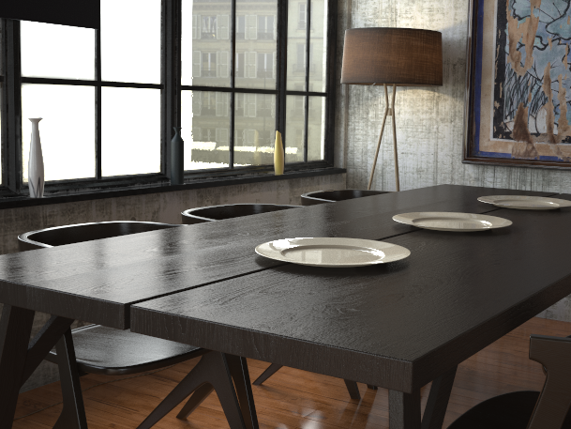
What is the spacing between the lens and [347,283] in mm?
2421

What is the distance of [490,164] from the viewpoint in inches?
236

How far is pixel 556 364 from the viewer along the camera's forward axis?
1902 mm

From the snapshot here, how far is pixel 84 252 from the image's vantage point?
2.84 metres

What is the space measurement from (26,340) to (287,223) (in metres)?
1.24

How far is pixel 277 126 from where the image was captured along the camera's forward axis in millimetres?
6188

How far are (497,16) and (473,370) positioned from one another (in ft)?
8.66

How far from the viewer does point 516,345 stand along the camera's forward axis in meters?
5.29

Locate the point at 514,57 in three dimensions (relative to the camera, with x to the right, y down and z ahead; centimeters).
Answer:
(165, -113, 587)

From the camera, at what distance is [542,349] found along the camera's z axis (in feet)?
6.27

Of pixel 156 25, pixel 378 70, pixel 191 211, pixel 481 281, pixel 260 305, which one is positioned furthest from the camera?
pixel 378 70

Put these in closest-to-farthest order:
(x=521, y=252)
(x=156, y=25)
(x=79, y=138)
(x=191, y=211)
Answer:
(x=521, y=252) < (x=191, y=211) < (x=79, y=138) < (x=156, y=25)

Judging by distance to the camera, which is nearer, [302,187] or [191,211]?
[191,211]

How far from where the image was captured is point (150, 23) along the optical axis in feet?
16.6

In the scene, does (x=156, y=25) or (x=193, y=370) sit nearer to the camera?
(x=193, y=370)

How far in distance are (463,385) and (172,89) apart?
98.0 inches

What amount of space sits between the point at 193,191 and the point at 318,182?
1.45 metres

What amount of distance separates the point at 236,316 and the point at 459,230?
5.45 ft

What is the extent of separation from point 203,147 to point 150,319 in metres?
3.53

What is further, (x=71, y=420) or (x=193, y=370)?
(x=193, y=370)

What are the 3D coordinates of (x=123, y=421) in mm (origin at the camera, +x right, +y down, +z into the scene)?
(-762, 975, 4042)

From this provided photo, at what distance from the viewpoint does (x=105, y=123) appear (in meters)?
4.85

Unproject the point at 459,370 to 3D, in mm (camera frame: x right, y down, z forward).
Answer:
(1015, 907, 4790)
